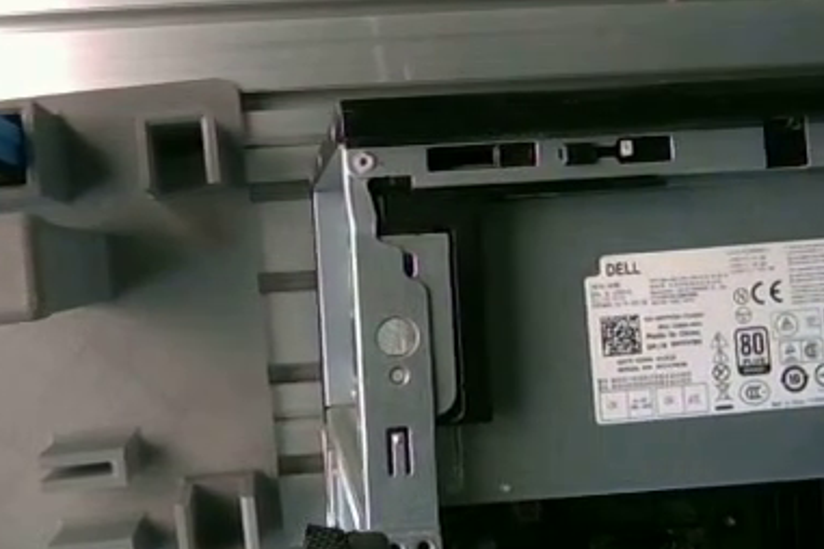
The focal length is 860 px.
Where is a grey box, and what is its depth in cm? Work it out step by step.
Pixel: (543, 446)
Edges: (674, 182), (697, 484)
Size in the image = sqrt((697 - 674)^2 + (484 - 182)^2) = 303 px
Real size ≈ 7.7 cm
Depth = focal length * real size / size in the image = 860 * 7.7 / 303 = 21.9 cm
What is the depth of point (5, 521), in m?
0.36
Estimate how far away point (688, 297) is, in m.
0.22
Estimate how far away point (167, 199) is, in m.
0.37
